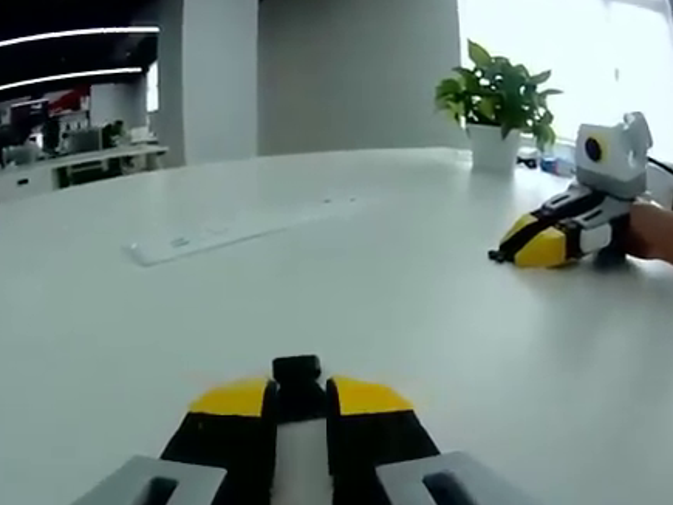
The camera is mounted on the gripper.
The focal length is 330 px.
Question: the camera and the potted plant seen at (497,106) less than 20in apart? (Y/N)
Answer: N

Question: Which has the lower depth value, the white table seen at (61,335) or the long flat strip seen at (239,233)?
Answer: The white table

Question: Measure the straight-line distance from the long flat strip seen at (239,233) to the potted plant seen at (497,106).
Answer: 28.1in

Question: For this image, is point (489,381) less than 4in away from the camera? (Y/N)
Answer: N

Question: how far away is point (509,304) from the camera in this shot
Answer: 7.3in

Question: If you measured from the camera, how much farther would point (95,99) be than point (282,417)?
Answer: 141.9in

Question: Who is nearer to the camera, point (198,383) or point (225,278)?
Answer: Point (198,383)

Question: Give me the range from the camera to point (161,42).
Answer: 83.7in

